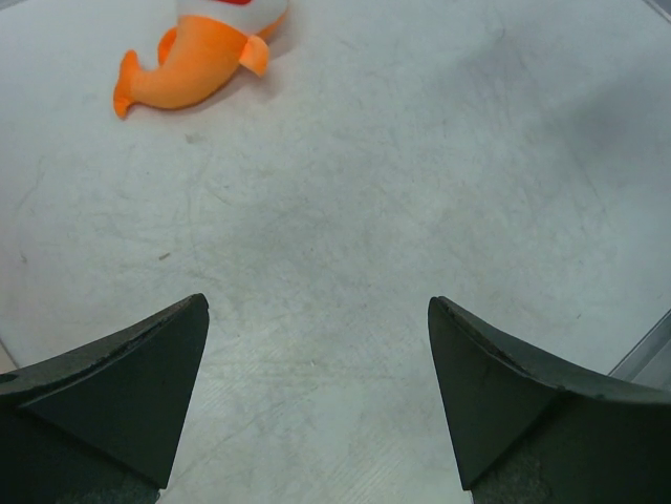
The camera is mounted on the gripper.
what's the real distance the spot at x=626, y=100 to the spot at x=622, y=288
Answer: The straight-line distance between the spot at x=626, y=100 and the spot at x=622, y=288 is 0.248 metres.
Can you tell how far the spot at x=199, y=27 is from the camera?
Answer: The spot at x=199, y=27 is at a depth of 0.394 metres.
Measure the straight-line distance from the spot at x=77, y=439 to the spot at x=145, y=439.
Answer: The distance separating the spot at x=77, y=439 and the spot at x=145, y=439 is roughly 0.029 metres.
